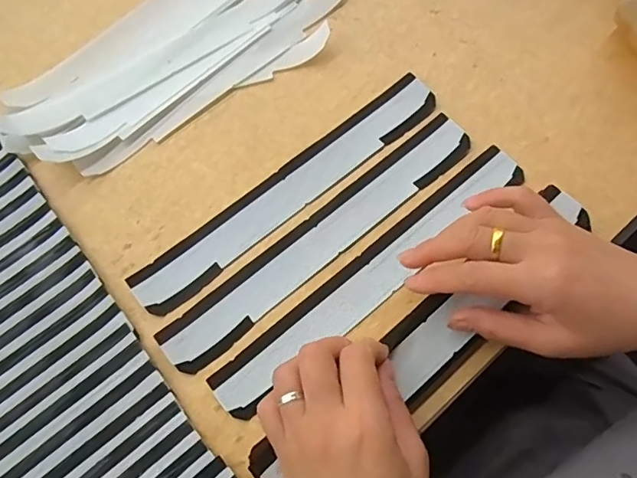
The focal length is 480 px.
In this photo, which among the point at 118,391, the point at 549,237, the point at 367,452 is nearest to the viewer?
the point at 367,452

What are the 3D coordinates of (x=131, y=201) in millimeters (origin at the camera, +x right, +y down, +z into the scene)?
(-137, -28, 353)

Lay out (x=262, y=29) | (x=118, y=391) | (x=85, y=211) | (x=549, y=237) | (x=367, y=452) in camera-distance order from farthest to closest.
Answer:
(x=262, y=29) → (x=85, y=211) → (x=118, y=391) → (x=549, y=237) → (x=367, y=452)

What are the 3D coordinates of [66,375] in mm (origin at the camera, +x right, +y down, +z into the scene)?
(-163, 88, 313)

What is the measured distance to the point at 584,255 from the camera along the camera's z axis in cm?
25.6

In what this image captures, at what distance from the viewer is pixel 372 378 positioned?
24.8 cm

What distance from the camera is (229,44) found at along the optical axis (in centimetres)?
38.7

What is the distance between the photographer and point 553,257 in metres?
0.26

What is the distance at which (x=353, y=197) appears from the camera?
1.153 feet

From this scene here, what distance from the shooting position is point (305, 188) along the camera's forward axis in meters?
0.35

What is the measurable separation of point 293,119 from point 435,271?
166 millimetres

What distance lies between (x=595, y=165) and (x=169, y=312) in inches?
12.60

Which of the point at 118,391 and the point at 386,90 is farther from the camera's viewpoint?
the point at 386,90

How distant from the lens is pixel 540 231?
0.27 m

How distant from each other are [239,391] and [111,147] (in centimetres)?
20.0

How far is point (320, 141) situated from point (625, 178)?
0.22 m

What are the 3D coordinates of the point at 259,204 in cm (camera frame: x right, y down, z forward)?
(-4.3, -2.5, 34.7)

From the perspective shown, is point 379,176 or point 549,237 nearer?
point 549,237

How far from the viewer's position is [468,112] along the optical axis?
369 millimetres

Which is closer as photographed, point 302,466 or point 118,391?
point 302,466

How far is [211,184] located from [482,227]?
0.19 metres

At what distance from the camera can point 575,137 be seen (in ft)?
1.18
